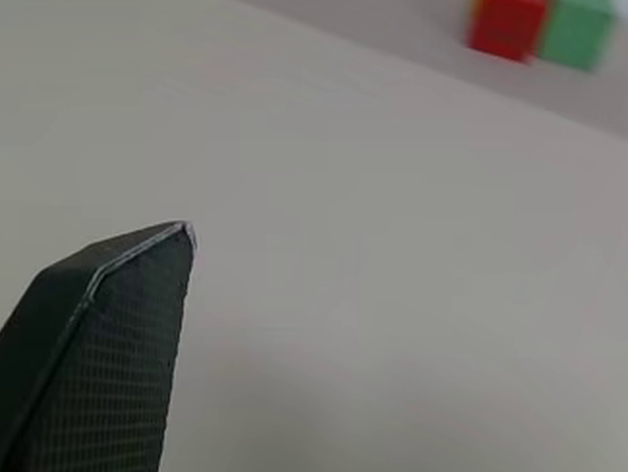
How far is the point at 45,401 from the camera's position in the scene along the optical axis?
0.210 feet

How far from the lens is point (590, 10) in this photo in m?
0.431

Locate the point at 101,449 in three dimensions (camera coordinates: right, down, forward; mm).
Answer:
(-20, 20, 73)

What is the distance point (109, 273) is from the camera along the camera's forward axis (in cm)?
7.8

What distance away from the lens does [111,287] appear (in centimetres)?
7.7

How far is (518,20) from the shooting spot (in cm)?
43.1

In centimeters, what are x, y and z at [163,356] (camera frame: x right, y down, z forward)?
(-1.8, 1.4, 9.2)

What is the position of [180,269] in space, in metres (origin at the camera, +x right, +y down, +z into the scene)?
(-0.017, 0.004, 0.101)

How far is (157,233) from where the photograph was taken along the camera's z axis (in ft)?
0.314

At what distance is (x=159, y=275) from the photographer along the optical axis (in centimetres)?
9.1

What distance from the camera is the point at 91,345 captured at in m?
0.072

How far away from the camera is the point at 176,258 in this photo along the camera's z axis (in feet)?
0.325
